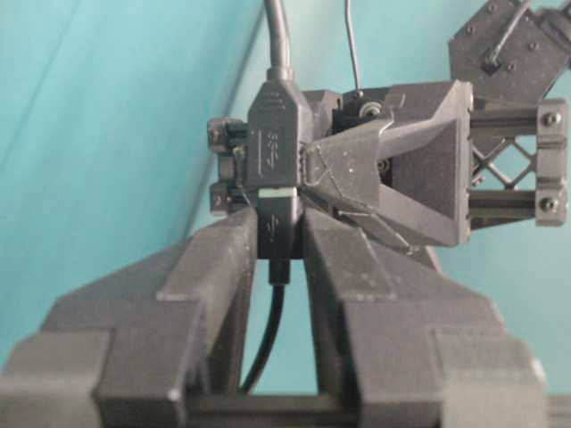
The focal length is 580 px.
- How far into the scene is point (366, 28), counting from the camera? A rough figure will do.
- Around 51 cm
